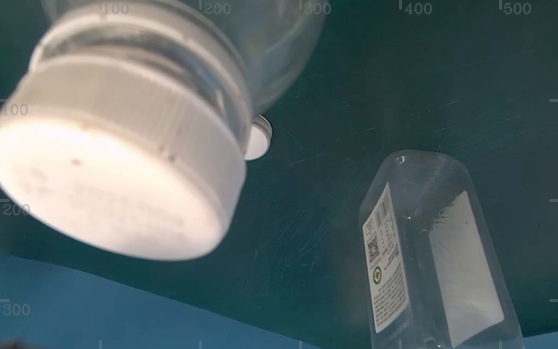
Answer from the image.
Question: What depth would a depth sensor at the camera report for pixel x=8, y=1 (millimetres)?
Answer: 199

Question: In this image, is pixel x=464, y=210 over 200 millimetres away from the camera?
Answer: yes

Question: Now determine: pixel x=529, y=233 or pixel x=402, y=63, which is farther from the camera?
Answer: pixel x=529, y=233

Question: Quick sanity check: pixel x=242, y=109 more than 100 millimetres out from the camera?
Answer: no

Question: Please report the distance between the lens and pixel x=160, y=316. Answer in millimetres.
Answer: 553

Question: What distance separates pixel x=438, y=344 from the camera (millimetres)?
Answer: 199

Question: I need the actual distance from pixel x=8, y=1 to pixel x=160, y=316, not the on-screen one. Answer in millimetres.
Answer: 473

